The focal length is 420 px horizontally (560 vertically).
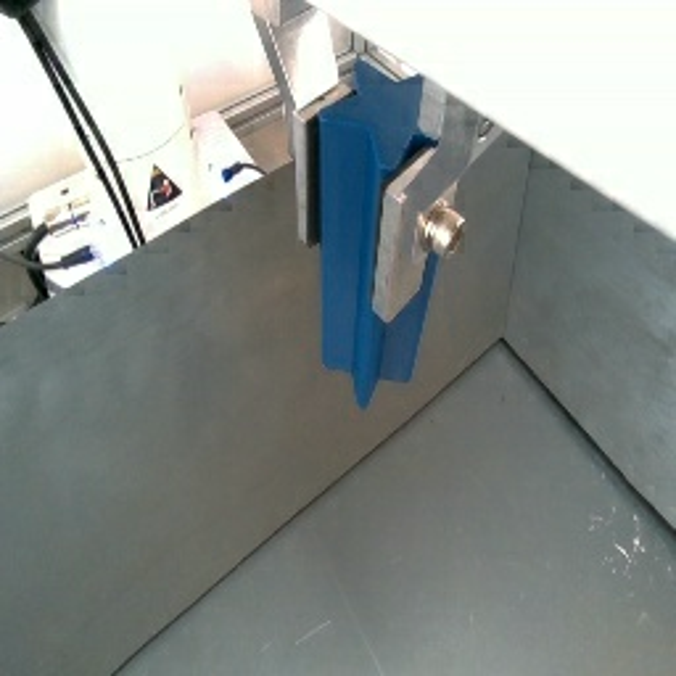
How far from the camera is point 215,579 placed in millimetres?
341

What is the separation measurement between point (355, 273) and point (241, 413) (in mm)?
209

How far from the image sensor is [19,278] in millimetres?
548

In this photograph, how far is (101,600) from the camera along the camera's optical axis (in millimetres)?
306

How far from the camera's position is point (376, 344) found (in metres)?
0.17

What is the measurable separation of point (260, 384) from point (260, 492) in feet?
0.23

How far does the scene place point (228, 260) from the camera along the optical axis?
12.76 inches

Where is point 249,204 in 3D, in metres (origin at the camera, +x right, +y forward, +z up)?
(-0.064, 0.327, 0.081)

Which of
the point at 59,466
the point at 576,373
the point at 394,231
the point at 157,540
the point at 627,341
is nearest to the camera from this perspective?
the point at 394,231

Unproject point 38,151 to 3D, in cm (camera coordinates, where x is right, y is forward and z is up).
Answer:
(-44.2, 62.0, 21.5)

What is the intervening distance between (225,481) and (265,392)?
63mm

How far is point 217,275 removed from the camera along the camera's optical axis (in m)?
0.32

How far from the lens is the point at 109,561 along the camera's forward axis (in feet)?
1.00

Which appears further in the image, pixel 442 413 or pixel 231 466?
pixel 442 413

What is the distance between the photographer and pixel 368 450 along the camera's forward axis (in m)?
0.39

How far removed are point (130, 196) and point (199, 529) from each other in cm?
24.4

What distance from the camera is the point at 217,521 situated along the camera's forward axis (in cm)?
33.7

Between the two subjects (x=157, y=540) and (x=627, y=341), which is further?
(x=627, y=341)

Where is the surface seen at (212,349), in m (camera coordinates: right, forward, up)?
(-0.092, 0.325, -0.005)

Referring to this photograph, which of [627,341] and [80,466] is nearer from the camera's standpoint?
[80,466]

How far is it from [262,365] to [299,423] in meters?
0.05

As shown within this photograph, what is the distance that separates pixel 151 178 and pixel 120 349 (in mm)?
159

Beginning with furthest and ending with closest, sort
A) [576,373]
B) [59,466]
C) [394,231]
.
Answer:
[576,373], [59,466], [394,231]
